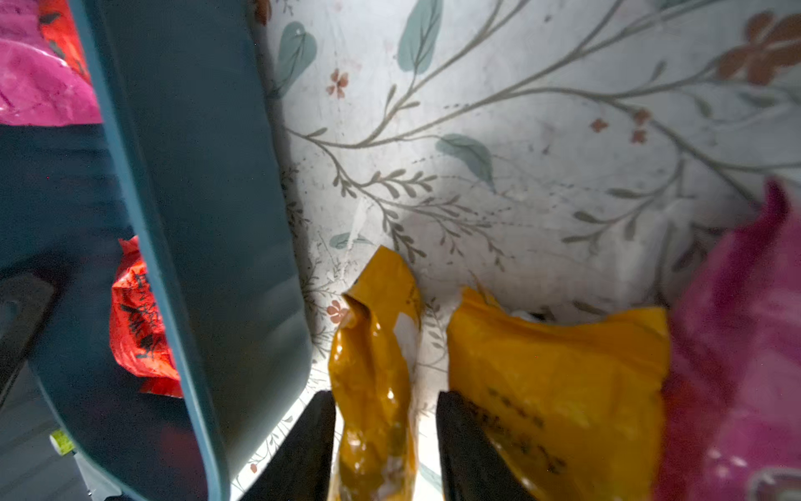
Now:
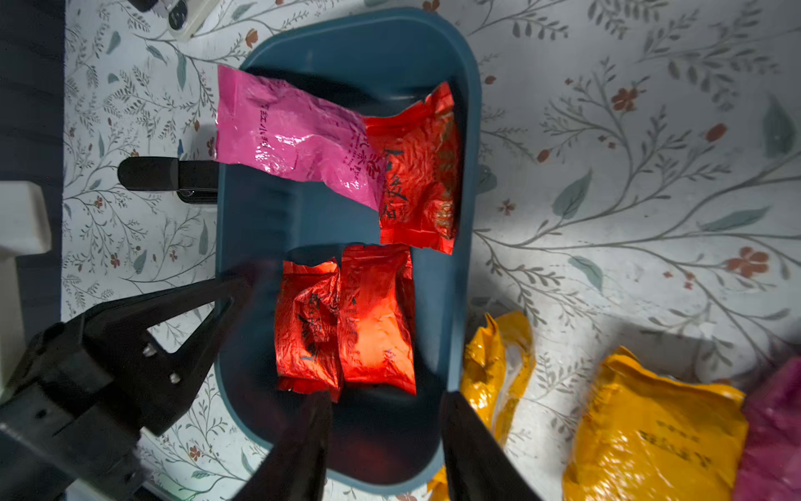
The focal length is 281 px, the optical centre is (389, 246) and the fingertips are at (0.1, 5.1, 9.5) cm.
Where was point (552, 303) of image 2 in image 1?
[428, 222]
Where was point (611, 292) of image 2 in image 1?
[508, 183]
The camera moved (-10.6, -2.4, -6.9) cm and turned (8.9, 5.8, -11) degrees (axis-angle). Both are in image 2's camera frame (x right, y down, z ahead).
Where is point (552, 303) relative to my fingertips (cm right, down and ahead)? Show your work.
Same point in image 1: (428, 222)
Lens distortion: small
Without the rotation = (428, 222) rotated by (-8.9, -5.8, 11) degrees = (399, 271)
Disparity in x = 399 - 552 = -153 px
Pixels from centre = 399 - 389 = 10 px
Depth = (focal length × move right - pixels from centre × move ahead) / disparity = (281 × (-10.6) - 10 × (-6.9)) / (-153) = (-2978.6 - (-69)) / (-153) = -2909.6 / (-153) = 19.0 cm
Right of the camera ≈ 11.1 cm
Down from the camera ≈ 3.6 cm
From the fingertips = (right, down, depth) - fingertips = (11.1, 3.6, 19.0) - (0.1, 5.1, 9.5) = (11.0, -1.5, 9.5) cm
Would the fingertips close on that exact spot? no
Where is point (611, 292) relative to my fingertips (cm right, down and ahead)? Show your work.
Same point in image 1: (508, 183)
Lens distortion: small
Without the rotation = (508, 183) rotated by (-8.9, -5.8, 11) degrees = (479, 249)
Disparity in x = 479 - 611 = -132 px
Pixels from centre = 479 - 389 = 90 px
Depth = (focal length × move right - pixels from centre × move ahead) / disparity = (281 × (-10.6) - 90 × (-6.9)) / (-132) = (-2978.6 - (-621)) / (-132) = -2357.6 / (-132) = 17.9 cm
Right of the camera = (x - centre x) × depth / focal length = (611 - 389) × 17.9 / 281 = 14.1 cm
Down from the camera = (y - centre y) × depth / focal length = (292 - 246) × 17.9 / 281 = 2.9 cm
From the fingertips = (right, down, depth) - fingertips = (14.1, 2.9, 17.9) - (0.1, 5.1, 9.5) = (14.0, -2.2, 8.4) cm
Would the fingertips close on that exact spot? no
